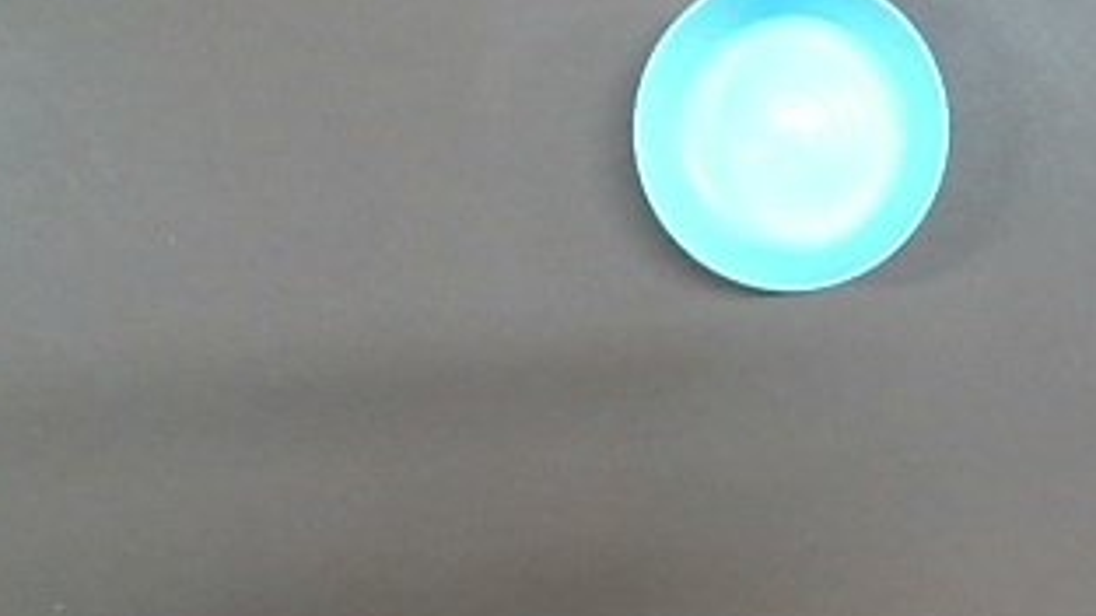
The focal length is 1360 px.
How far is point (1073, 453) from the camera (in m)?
0.573
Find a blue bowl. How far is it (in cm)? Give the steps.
Location: (789, 131)
Edges: (635, 129), (947, 129)
Apparent size = 947 - 635 = 312 px
True size ≈ 12.3 cm
Depth = focal length × true size / apparent size = 1360 × 12.3 / 312 = 53.6 cm
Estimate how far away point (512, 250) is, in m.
0.566
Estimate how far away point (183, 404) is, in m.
0.584
